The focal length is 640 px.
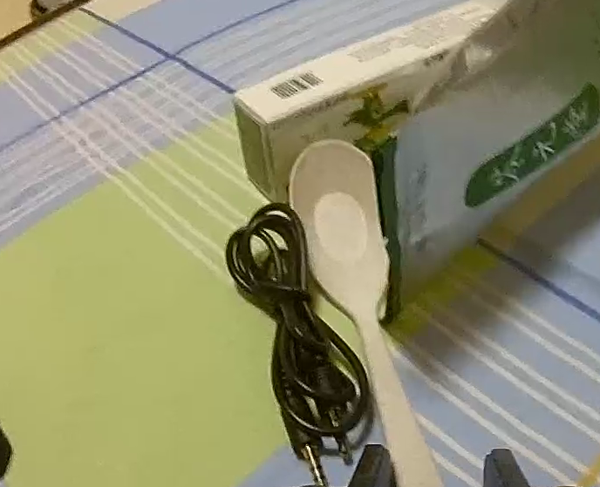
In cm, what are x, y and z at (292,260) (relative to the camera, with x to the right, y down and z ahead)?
(-0.2, 0.5, 20.7)

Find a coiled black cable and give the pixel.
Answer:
(298, 334)

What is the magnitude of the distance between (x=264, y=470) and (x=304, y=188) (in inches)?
3.87

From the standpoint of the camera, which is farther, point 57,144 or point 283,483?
point 57,144

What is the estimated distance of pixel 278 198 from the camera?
24.6 cm

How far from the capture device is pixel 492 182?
181mm

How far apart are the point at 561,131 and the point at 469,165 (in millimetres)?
41

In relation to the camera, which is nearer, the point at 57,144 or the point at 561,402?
the point at 561,402

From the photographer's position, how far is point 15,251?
245 mm

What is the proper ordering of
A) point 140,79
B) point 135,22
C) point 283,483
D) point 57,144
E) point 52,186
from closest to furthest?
point 283,483 → point 52,186 → point 57,144 → point 140,79 → point 135,22

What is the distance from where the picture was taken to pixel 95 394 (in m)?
0.19

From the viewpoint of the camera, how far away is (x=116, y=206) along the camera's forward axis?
0.843ft

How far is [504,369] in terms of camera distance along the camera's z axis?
184 mm

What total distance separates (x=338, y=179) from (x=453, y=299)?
59mm

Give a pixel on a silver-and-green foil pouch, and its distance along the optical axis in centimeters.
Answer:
[507,159], 17.9 centimeters

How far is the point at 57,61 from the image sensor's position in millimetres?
362

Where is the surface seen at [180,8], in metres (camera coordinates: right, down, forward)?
(-0.079, -0.148, 0.391)

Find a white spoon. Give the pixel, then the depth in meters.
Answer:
(370,316), 0.203 meters

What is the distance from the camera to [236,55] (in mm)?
336

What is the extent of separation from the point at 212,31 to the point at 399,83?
157mm
